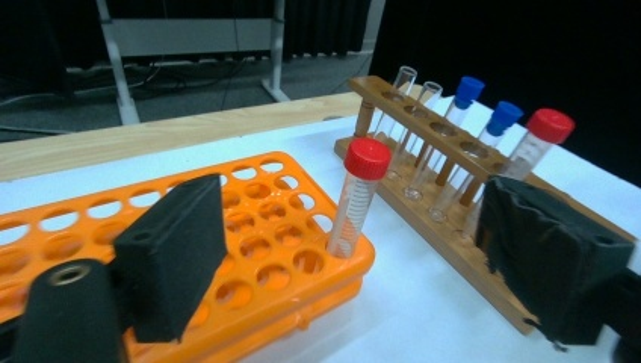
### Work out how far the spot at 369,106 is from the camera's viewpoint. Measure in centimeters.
32.1

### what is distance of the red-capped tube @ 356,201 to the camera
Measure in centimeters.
16.4

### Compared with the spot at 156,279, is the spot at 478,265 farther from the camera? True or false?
true

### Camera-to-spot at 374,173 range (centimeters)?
15.3

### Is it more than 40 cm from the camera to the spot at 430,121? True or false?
false

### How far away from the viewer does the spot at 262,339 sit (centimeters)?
17.8

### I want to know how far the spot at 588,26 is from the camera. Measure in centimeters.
81.4

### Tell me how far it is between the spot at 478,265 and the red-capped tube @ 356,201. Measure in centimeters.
14.3

